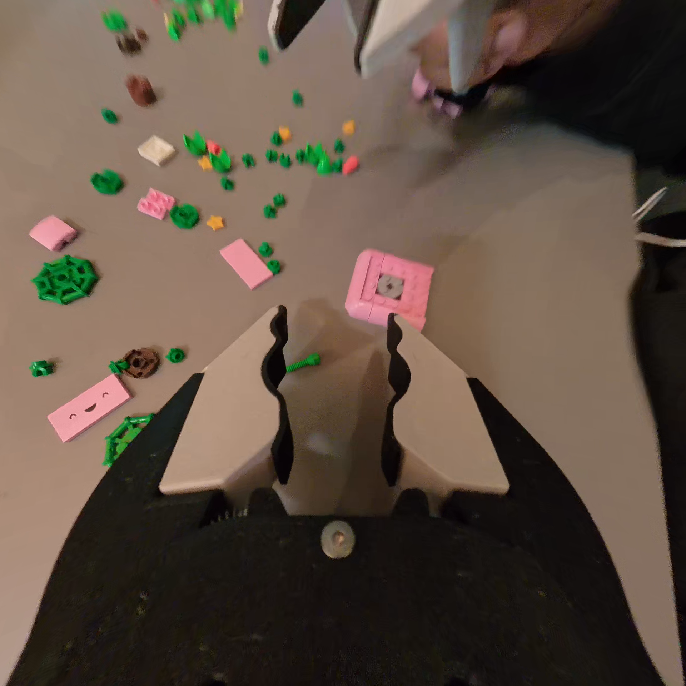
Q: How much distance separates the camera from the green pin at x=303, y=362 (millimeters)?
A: About 158 mm
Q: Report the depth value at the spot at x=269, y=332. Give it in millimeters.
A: About 113 mm
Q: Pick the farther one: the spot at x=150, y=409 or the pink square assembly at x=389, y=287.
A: The pink square assembly at x=389, y=287
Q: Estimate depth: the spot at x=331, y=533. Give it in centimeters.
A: About 5.2 cm
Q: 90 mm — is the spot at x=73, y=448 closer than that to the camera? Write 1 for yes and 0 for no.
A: 0
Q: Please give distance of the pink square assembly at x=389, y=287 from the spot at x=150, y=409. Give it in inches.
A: About 5.7 in
